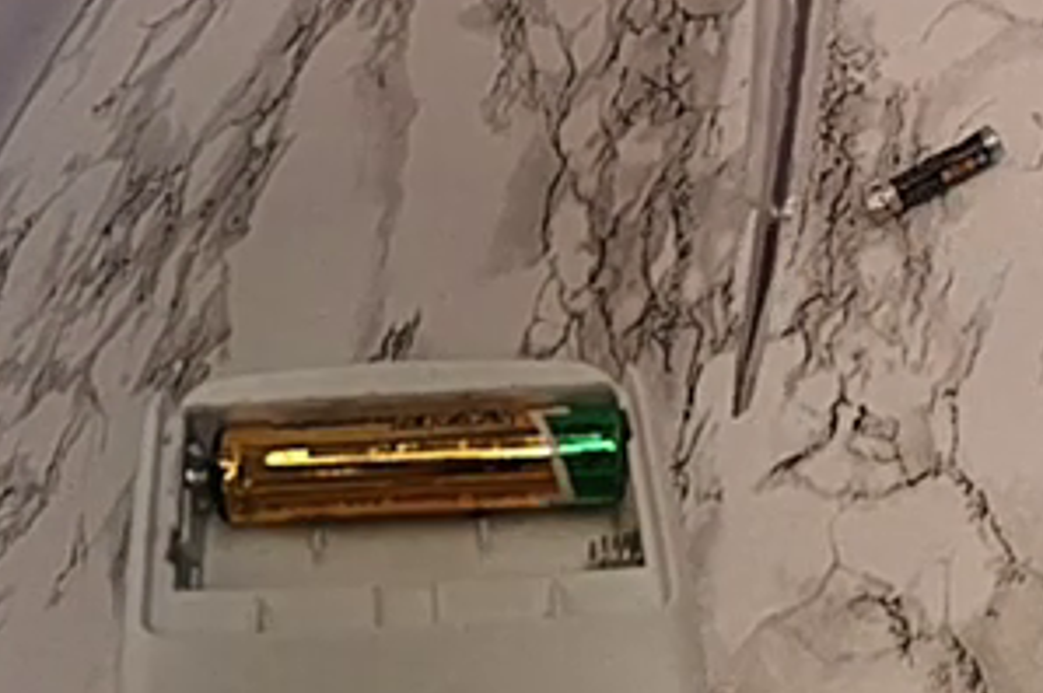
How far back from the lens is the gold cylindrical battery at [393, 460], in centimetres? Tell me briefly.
Measured from the camera, the gold cylindrical battery at [393, 460] is 11.9 centimetres away.
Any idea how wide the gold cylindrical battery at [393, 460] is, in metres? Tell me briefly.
The gold cylindrical battery at [393, 460] is roughly 0.012 metres across.
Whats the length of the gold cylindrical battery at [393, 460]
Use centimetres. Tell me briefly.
Taking its longest dimension, the gold cylindrical battery at [393, 460] measures about 4.2 centimetres.
